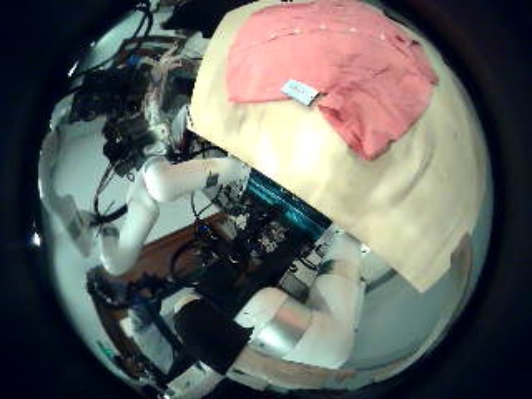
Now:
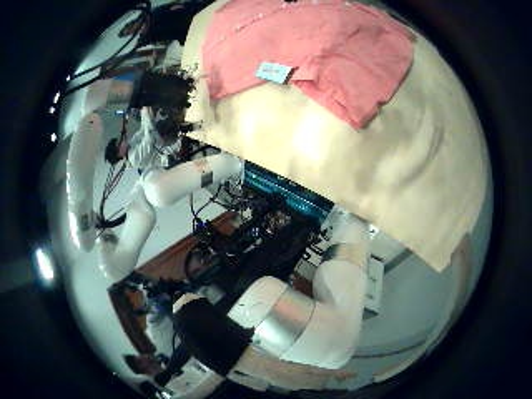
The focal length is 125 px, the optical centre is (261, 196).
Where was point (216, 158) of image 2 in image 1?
[223, 161]
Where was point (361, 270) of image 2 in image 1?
[355, 285]
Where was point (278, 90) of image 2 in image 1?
[300, 110]
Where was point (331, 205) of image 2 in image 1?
[329, 223]
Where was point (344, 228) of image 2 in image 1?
[340, 246]
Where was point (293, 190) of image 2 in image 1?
[295, 205]
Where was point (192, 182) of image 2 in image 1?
[196, 181]
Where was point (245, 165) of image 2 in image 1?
[250, 173]
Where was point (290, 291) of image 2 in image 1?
[289, 300]
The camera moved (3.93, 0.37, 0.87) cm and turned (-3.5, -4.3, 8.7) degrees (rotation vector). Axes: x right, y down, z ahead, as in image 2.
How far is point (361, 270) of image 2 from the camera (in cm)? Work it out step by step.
Match in image 1: (355, 285)
Lens distortion: too large to triangulate
Estimated depth ≈ 14.3 cm
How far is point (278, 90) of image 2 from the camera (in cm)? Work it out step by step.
Match in image 1: (300, 110)
Lens distortion: too large to triangulate
Estimated depth ≈ 22.4 cm
